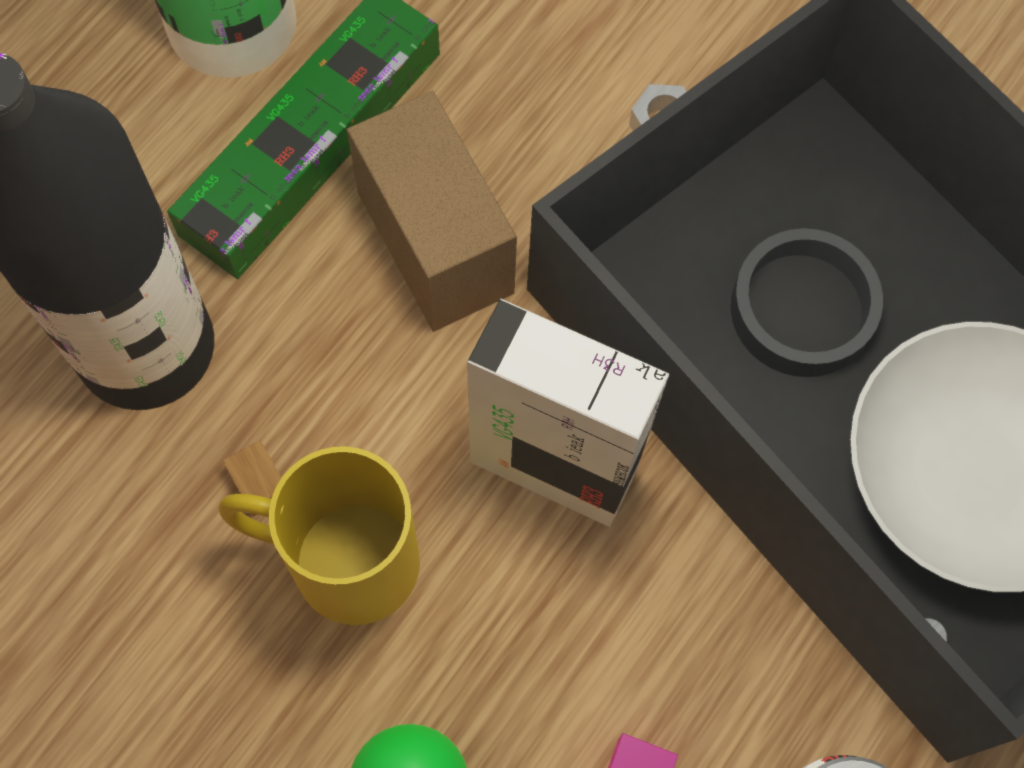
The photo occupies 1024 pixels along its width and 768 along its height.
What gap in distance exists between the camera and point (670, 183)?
96.2 cm

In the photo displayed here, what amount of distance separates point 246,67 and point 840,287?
41.6cm

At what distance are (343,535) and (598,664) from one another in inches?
6.67

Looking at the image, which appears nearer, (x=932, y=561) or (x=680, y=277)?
(x=932, y=561)

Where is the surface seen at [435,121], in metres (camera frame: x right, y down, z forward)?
(-0.046, -0.157, 0.899)

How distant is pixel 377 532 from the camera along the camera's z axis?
2.943 ft

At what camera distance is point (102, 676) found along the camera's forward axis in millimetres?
870

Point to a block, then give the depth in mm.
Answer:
[253,471], 895 mm

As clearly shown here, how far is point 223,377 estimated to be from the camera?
0.933 meters

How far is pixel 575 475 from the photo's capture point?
841 mm

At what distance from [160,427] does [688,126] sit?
0.370 metres

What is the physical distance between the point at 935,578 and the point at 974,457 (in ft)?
0.263

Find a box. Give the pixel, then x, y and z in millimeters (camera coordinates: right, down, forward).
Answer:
[433, 210], at (-46, -102, 879)

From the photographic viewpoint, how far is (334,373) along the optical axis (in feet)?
3.068

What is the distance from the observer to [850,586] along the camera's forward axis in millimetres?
808

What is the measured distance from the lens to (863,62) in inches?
37.72

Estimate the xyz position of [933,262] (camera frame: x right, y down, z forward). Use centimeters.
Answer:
(27.1, -7.8, 96.4)

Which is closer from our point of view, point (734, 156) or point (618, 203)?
point (618, 203)
